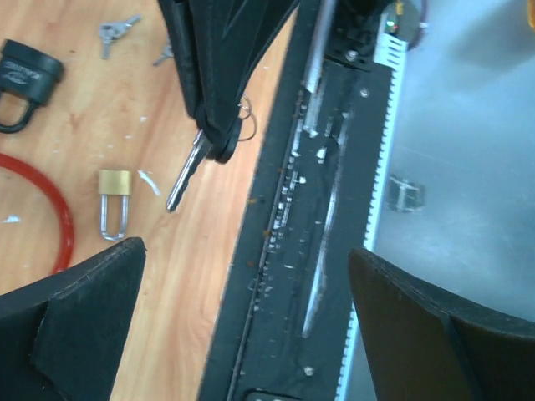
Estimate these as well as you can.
1. If a torch held at the camera lights two identical objects, which ends up lit more strongly, the black padlock or the thin key seen at (201,144)? Return JSON.
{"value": "the thin key"}
2. A curtain is lowered over the photo from its top edge. Which of the thin key seen at (201,144) or the black padlock gets covered first? Return JSON.
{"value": "the black padlock"}
3. Raising the minimum range of a depth filter until one of the black padlock or the thin key seen at (201,144) is dropped, which goes first? Return JSON.
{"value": "the thin key"}
4. The black padlock is not as close as the thin key seen at (201,144) to which side edge of the photo, right or left? Return JSON.
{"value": "right"}
5. A vertical line sweeps across the photo from right to left. Which does it reach last, the black padlock or the thin key seen at (201,144)? Return JSON.
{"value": "the black padlock"}
